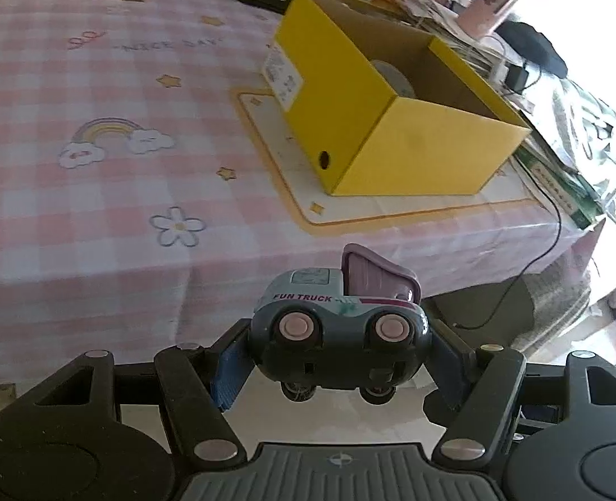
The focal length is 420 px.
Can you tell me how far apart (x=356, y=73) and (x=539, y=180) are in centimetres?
46.4

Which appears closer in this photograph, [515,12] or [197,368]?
[197,368]

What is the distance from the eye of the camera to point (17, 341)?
253 millimetres

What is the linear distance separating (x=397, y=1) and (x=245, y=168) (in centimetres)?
77.0

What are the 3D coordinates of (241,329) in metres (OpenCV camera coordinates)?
(-0.021, 0.025, 0.128)

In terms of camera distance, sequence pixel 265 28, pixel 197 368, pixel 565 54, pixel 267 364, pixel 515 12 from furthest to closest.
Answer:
pixel 565 54, pixel 515 12, pixel 265 28, pixel 267 364, pixel 197 368

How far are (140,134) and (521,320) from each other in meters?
0.99

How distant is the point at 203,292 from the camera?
306 mm

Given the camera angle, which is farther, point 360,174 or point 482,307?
point 482,307

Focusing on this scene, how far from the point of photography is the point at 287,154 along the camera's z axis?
0.39 m

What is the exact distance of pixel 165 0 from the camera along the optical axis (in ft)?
1.67

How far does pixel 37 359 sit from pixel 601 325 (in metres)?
2.55

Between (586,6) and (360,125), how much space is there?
6.221 feet

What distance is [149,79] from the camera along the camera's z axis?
0.38 meters

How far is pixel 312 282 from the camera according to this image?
5.40 inches

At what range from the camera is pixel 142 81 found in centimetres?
37.1

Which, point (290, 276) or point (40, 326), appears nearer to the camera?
point (290, 276)

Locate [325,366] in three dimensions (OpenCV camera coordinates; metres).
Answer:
(0.005, 0.036, 0.126)

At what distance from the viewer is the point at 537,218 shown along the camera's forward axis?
55.3cm

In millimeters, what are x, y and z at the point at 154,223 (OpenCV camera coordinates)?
(-108, -18, 281)

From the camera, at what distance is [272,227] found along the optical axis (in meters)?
0.33

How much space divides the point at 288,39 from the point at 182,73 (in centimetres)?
12.0

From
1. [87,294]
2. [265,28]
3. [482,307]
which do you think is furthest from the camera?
[482,307]
